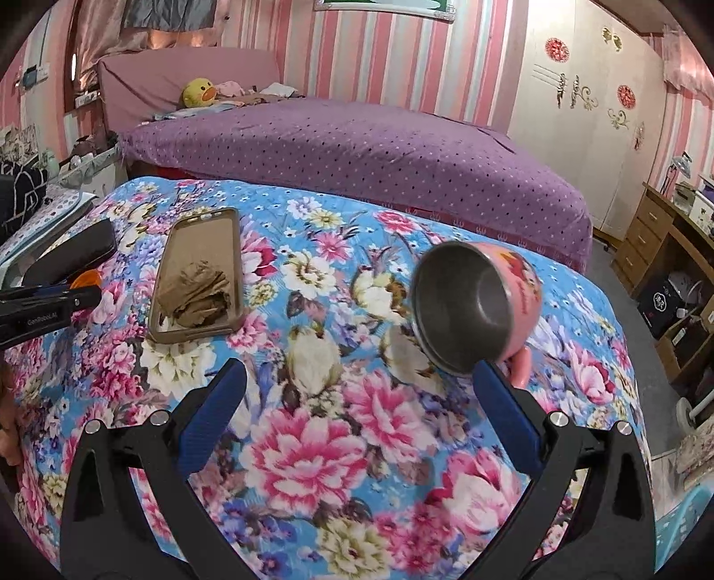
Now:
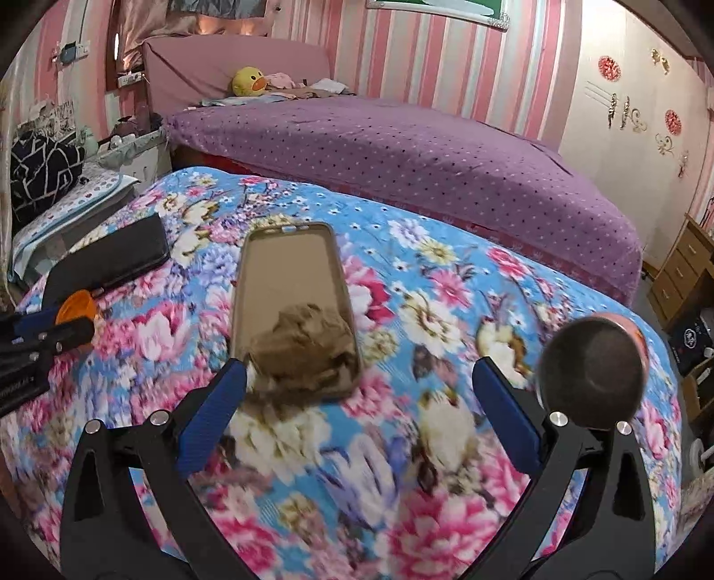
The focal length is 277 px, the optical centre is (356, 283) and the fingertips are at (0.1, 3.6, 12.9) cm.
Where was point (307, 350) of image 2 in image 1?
[188, 287]
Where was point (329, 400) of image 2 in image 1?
[217, 337]
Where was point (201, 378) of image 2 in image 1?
[131, 329]
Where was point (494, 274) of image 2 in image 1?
[378, 231]
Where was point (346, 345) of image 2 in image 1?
[222, 286]
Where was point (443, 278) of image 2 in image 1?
[326, 239]
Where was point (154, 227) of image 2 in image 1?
[105, 227]
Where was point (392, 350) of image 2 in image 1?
[271, 297]
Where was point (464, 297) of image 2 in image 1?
[343, 252]
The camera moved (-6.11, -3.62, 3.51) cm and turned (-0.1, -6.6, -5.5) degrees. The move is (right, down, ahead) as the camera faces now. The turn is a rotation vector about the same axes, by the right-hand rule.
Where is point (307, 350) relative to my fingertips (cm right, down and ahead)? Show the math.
In image 1: (188, 287)
Lens distortion: too large to triangulate
Estimated depth ≈ 11.9 cm
Right of the camera = (x - centre x) * depth / focal length = (307 - 356) * 11.9 / 277 = -2.1 cm
Down from the camera = (y - centre y) * depth / focal length = (350 - 283) * 11.9 / 277 = 2.9 cm
Offset = (right, down, depth) - fingertips = (-2.1, 2.9, 11.9) - (0.1, 3.6, 12.9) = (-2.2, -0.7, -1.0) cm
Between the fingers? maybe
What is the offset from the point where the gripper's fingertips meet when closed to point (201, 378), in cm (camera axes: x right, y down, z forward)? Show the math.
In image 1: (131, 329)
Lens distortion: too large to triangulate
Estimated depth ≈ 13.6 cm
Right of the camera ≈ -9.0 cm
Down from the camera ≈ 5.5 cm
Offset = (right, down, depth) - fingertips = (-9.0, 5.5, 13.6) - (0.1, 3.6, 12.9) = (-9.1, 1.9, 0.7) cm
Between the fingers? no
